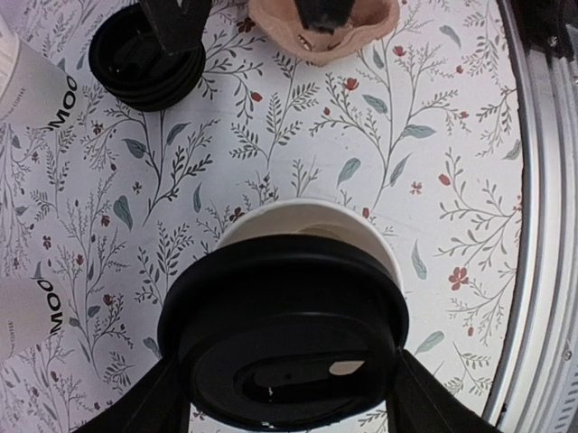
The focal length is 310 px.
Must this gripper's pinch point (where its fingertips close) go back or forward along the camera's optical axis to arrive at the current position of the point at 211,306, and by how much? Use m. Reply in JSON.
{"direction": "back", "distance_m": 0.018}

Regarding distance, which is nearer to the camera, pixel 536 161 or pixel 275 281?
pixel 275 281

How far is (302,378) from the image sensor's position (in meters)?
0.088

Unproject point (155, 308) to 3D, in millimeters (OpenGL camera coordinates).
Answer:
(-117, -86, -251)

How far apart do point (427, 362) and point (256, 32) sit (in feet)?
1.066

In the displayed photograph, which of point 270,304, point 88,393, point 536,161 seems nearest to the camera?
point 270,304

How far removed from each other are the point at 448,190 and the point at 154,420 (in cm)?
23.8

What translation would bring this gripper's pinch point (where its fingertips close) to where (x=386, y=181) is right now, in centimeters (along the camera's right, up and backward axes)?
(7.6, 7.5, -13.5)

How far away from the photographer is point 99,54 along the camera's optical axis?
19.1cm

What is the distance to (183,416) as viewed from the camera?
81 millimetres

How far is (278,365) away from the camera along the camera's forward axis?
7.8cm

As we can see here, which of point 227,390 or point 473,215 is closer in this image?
point 227,390

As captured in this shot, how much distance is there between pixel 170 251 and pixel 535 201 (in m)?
0.322

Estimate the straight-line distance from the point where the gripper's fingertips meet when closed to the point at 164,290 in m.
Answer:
0.191

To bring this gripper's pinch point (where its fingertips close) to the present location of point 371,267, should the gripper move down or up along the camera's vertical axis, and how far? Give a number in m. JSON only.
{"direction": "up", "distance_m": 0.037}

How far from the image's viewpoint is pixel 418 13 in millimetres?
229

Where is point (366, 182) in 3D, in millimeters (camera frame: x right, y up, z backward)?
(61, 23, -231)

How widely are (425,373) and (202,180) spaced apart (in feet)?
0.720

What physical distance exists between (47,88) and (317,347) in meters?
0.315

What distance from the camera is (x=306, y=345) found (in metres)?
0.075

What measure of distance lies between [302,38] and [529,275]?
0.945 ft

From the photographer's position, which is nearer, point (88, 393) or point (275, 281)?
point (275, 281)

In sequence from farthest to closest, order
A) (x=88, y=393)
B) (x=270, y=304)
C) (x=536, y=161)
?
(x=88, y=393), (x=536, y=161), (x=270, y=304)

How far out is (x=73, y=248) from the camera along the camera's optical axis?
0.879ft

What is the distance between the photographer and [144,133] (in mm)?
260

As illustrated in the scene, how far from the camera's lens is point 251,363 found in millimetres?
77

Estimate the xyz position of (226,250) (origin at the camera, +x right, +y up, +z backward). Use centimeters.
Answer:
(-1.6, -1.0, -8.0)
